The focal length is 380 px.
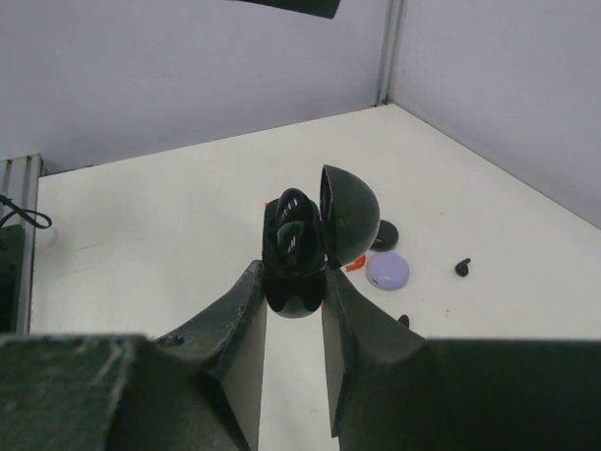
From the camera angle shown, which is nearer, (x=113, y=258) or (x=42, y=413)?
(x=42, y=413)

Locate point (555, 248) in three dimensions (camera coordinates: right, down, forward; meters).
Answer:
(0.332, 0.030, 0.494)

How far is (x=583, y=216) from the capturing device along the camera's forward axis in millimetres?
562

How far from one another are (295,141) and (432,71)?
0.311m

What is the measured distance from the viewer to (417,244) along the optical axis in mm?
498

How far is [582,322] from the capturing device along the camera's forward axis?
0.407 meters

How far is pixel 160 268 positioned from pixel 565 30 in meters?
0.619

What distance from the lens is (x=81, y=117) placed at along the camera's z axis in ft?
2.162

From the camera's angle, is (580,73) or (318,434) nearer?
(318,434)

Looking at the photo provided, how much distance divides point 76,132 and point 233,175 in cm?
30.6

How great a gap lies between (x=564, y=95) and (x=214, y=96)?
1.908 feet

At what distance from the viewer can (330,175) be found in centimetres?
12.5

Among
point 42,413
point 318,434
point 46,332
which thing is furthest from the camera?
point 46,332

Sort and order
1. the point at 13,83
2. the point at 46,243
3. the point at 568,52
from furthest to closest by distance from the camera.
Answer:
the point at 13,83 → the point at 568,52 → the point at 46,243

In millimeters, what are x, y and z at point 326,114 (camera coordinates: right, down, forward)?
(59, -255, 882)

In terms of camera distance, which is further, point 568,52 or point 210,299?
point 568,52

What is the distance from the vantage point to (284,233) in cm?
12.4

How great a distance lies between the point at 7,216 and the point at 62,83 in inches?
9.89

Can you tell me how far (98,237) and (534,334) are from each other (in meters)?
0.528

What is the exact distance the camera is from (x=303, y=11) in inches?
6.94

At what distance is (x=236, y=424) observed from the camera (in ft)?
0.234

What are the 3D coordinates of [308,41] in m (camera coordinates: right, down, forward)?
(0.016, -0.364, 0.755)

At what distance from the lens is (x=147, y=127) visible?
719 millimetres
